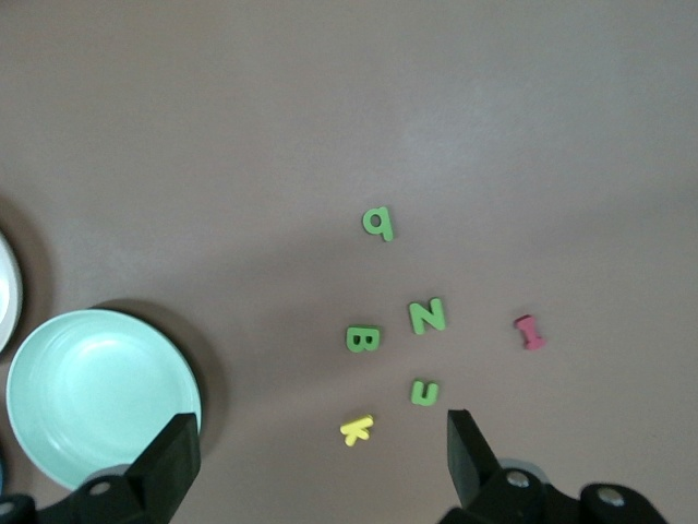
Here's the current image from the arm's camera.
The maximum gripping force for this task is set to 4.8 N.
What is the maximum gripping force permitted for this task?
4.8 N.
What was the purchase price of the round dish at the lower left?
Cannot be determined from the photo.
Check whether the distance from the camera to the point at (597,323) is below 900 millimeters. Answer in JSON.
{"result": true}
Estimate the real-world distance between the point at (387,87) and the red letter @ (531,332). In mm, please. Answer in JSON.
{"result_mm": 262}
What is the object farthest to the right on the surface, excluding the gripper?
It is a pinkish-red letter shaped like an I.
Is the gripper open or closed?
The gripper is open, with its two fingers well apart.
